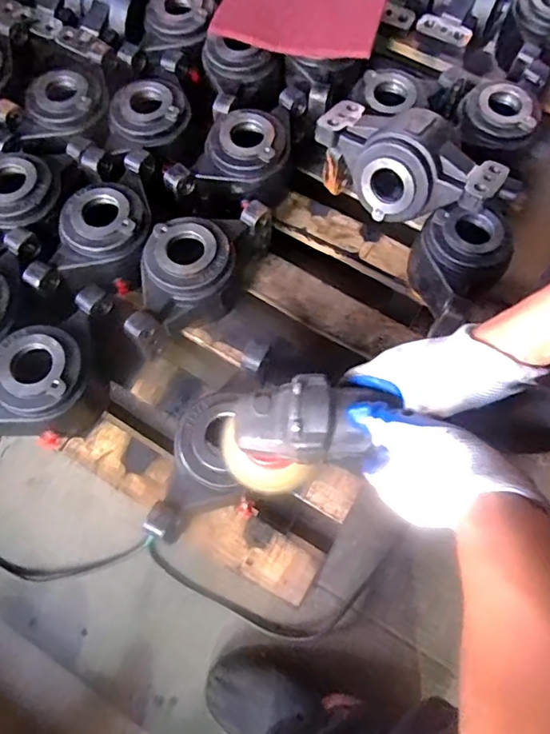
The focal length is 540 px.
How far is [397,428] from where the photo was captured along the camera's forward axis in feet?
1.29

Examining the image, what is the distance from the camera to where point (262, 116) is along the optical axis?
0.72 metres

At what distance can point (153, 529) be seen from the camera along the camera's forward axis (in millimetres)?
540

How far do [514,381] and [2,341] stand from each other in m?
0.52

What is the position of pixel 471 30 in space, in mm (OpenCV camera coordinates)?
(296, -507, 822)

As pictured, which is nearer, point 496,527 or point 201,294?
point 496,527

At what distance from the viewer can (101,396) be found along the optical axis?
68.3 cm

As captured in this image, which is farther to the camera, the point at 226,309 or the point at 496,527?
the point at 226,309

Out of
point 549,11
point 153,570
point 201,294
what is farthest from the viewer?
point 549,11

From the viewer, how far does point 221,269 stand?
63.2cm

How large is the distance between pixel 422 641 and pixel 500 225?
51.0cm

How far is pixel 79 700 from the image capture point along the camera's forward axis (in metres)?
0.64

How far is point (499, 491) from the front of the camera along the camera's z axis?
32.2 centimetres

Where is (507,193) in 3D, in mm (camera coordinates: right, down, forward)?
(299, -224, 701)

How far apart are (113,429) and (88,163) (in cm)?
35.3

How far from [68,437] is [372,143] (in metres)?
0.51

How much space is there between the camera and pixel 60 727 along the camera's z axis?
2.080ft

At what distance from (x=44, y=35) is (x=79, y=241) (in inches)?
16.02

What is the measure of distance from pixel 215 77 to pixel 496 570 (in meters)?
0.74

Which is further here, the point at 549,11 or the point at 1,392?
the point at 549,11

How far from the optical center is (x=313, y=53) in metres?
0.76

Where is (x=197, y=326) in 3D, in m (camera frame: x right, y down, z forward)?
(-0.100, -0.052, 0.708)

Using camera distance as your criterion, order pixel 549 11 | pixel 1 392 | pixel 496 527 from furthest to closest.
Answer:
pixel 549 11 > pixel 1 392 > pixel 496 527
